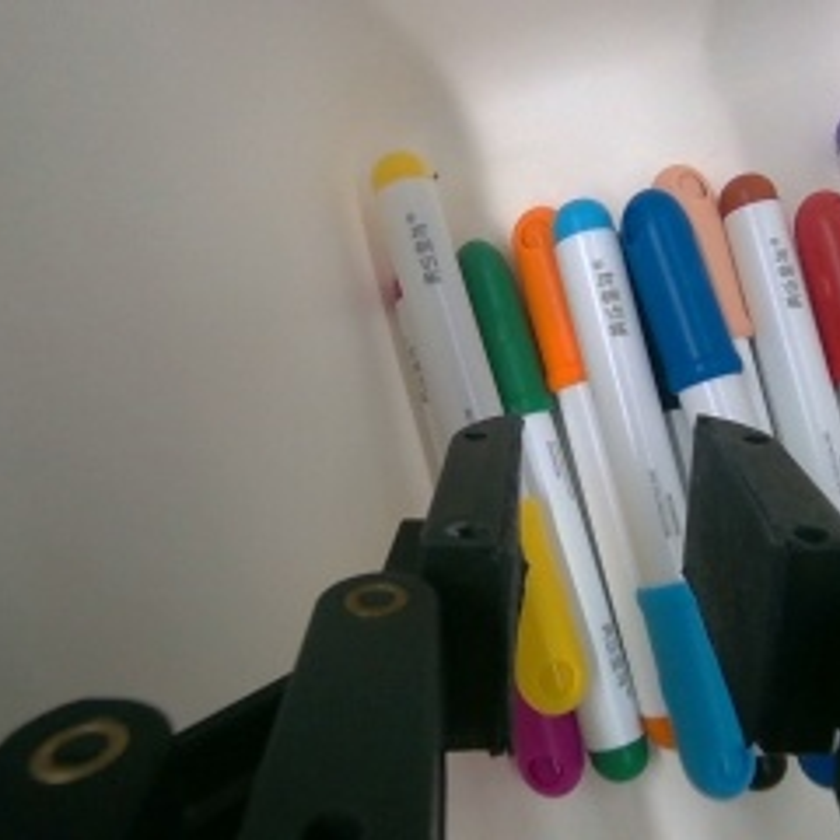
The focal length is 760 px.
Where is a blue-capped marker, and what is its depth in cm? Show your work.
Position in the image: (589, 260)
Edges: (572, 205), (726, 794)
Apparent span = sqrt((726 - 572)^2 + (794 - 205)^2) = 609 px
True span ≈ 13.8 cm
Depth = focal length * true span / apparent span = 760 * 13.8 / 609 = 17.2 cm
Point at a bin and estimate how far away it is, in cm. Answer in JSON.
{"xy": [117, 218], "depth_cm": 9.3}
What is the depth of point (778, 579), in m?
0.072
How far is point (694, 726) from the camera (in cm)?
16.6
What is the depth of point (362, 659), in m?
0.061
